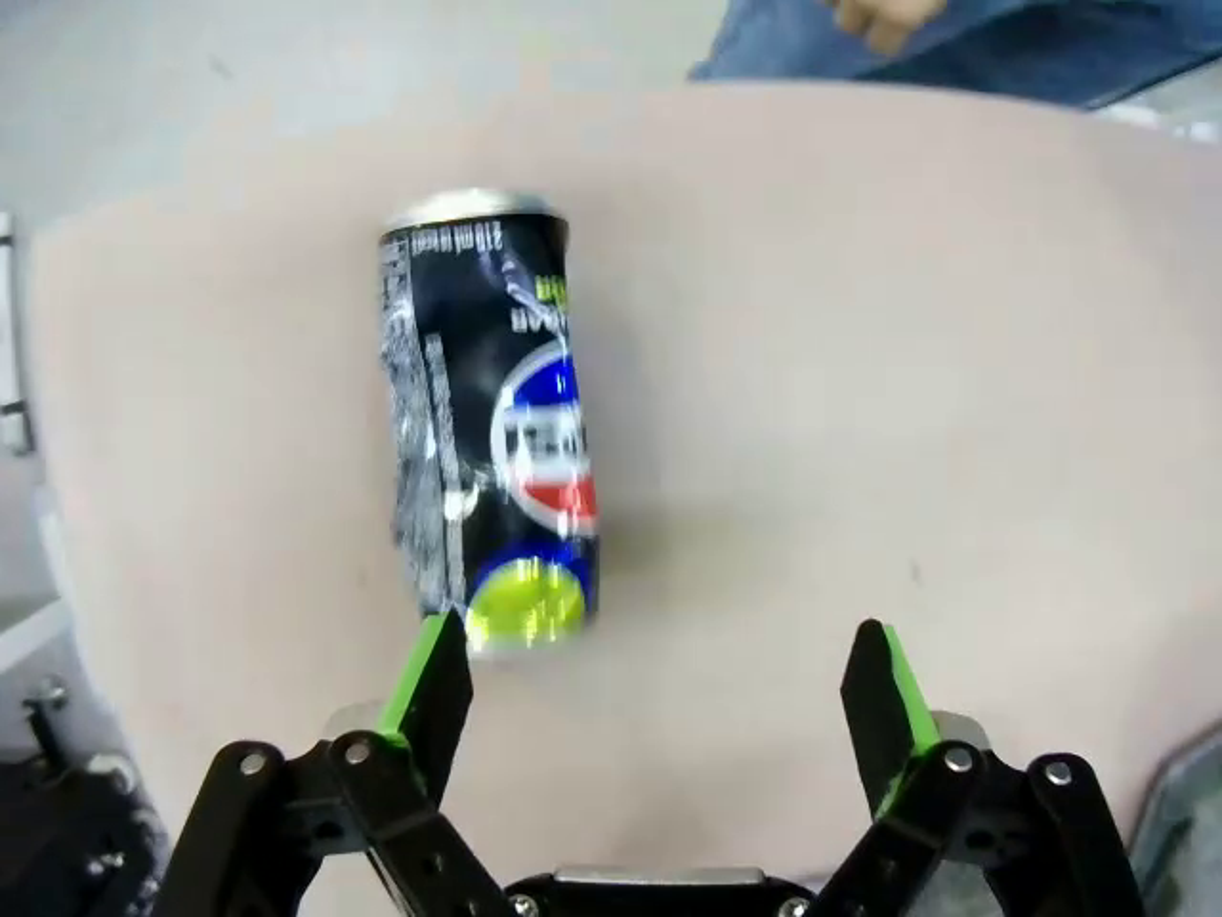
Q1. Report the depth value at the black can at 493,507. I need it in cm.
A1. I'd estimate 17.2cm.

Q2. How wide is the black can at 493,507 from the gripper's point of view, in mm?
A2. Around 49mm, I'd say.

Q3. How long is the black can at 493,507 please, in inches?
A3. Estimated 4.6in.

